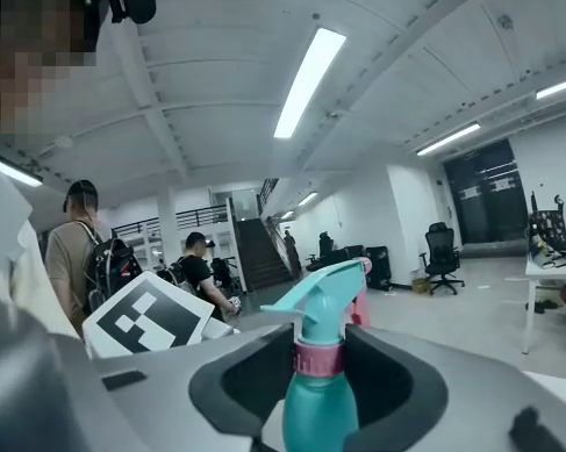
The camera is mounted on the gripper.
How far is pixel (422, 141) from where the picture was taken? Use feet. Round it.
Roughly 9ft from the viewpoint.
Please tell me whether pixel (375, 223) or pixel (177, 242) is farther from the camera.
Pixel (375, 223) is the farther one.
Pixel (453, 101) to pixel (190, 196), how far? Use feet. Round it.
I'd say 24ft.
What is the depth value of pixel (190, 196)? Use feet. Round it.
The camera is 20ft from pixel (190, 196).
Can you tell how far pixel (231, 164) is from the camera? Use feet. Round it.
It's about 11ft away.
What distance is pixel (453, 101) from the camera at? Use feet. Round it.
5ft or so.
